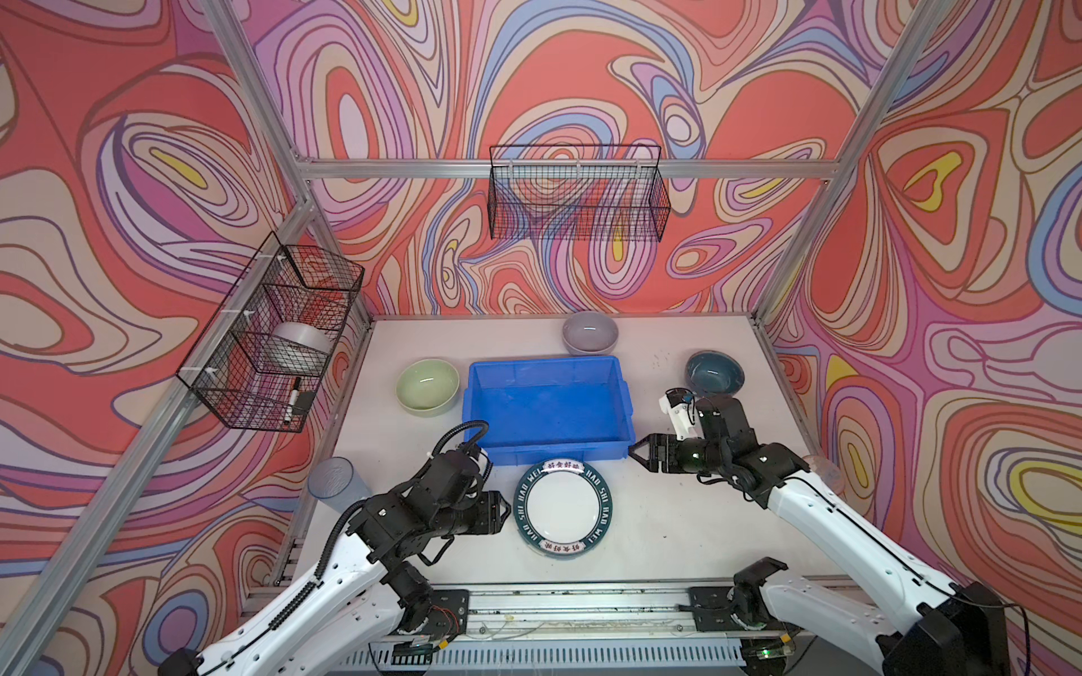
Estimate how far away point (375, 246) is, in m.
1.092
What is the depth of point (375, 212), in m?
1.021
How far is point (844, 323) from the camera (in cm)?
92.9
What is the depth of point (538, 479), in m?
0.880
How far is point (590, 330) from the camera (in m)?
1.162
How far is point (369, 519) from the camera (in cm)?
51.4
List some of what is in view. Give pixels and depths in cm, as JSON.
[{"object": "grey purple bowl", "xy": [592, 333], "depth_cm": 115.8}, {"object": "dark blue bowl", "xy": [706, 369], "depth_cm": 107.5}, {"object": "green bowl", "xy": [425, 387], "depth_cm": 105.3}]
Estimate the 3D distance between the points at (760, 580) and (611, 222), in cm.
82.7
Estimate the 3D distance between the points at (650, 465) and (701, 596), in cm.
27.9
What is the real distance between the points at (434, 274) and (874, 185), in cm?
105.0
